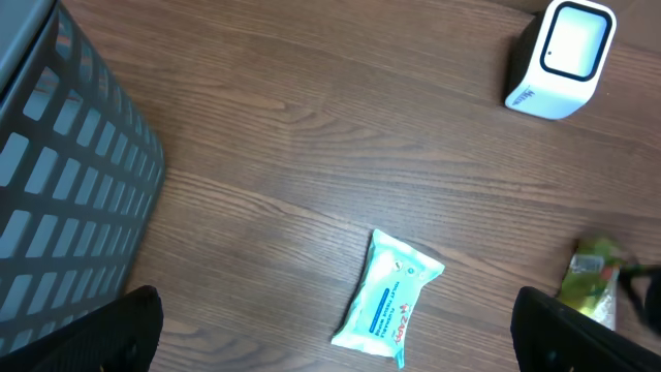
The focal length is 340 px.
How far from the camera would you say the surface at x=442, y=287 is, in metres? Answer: 0.398m
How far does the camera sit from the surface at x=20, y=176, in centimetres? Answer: 17.3cm
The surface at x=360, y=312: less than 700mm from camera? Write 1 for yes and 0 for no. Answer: 1
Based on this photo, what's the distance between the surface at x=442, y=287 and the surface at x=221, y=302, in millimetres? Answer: 257mm
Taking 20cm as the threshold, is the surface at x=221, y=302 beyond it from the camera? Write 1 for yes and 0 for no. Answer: 1
